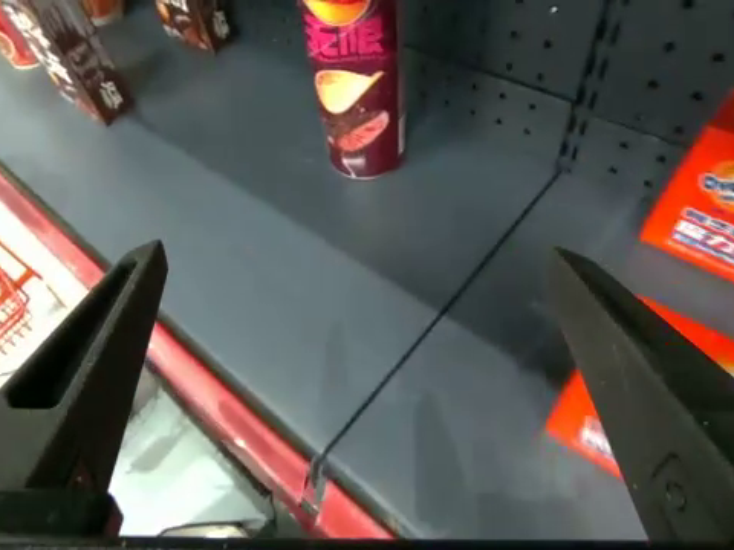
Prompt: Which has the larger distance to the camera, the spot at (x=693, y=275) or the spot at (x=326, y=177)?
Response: It's the spot at (x=326, y=177).

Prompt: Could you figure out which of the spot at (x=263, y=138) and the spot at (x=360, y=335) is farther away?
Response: The spot at (x=263, y=138) lies farther out.

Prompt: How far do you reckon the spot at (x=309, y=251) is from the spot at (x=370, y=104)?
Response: Around 112 mm.

